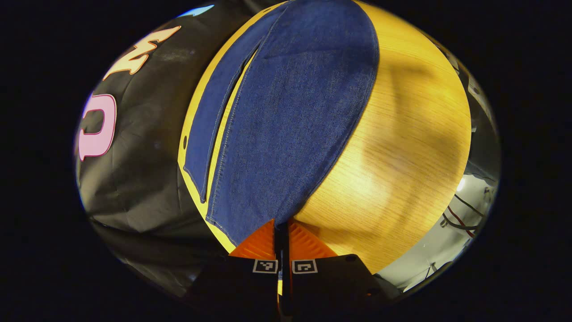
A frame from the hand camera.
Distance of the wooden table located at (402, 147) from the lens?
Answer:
7.1 cm
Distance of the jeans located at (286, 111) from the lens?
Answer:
12.9 cm
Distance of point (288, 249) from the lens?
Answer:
8.1 cm
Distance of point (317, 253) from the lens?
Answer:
7.3 cm
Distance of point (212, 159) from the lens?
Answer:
25.1 cm
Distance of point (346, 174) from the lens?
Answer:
9.8 cm
